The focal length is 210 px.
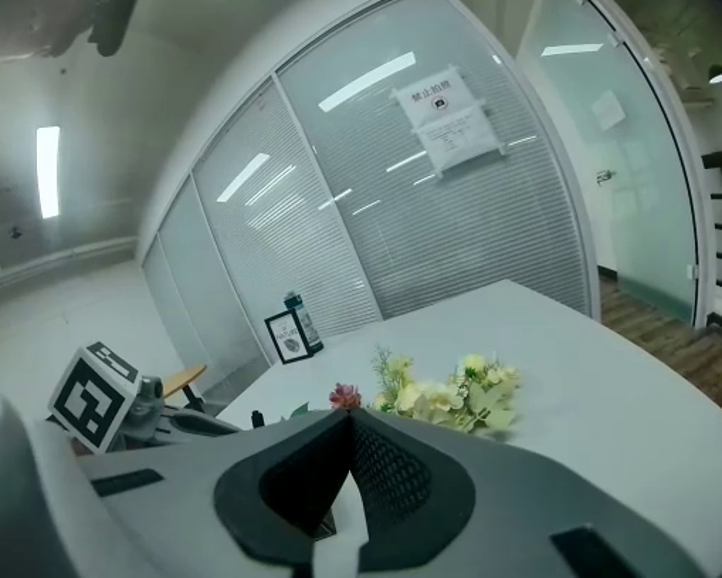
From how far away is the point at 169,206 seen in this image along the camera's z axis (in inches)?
68.62

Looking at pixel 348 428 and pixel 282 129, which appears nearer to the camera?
pixel 348 428

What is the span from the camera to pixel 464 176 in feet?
2.84

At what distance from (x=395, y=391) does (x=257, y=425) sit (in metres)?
0.20

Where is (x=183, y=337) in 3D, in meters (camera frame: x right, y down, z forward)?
(-2.388, 0.621, 2.321)

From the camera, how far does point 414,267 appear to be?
1.06 m

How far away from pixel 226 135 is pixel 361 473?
79.80 inches

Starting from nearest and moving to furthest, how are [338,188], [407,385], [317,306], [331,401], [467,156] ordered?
[407,385] → [331,401] → [467,156] → [338,188] → [317,306]

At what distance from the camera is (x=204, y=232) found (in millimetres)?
1607

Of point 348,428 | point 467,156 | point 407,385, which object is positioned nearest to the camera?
point 348,428

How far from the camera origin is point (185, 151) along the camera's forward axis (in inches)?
58.86

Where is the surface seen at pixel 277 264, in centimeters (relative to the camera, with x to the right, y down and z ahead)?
(-56.0, -16.6, 137.5)

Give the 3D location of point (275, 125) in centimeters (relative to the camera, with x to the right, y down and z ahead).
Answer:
(-52.2, -103.9, 112.3)

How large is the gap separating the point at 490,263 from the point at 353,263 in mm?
683

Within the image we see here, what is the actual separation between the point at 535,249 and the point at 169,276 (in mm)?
3382

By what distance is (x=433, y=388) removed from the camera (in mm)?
251

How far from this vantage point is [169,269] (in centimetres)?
204.7

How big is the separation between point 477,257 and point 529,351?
70.8 centimetres

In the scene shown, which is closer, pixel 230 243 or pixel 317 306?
pixel 317 306

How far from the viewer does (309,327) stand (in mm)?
820

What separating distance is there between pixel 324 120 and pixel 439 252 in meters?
0.95

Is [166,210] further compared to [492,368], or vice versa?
[166,210]

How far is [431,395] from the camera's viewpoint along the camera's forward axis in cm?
24.0
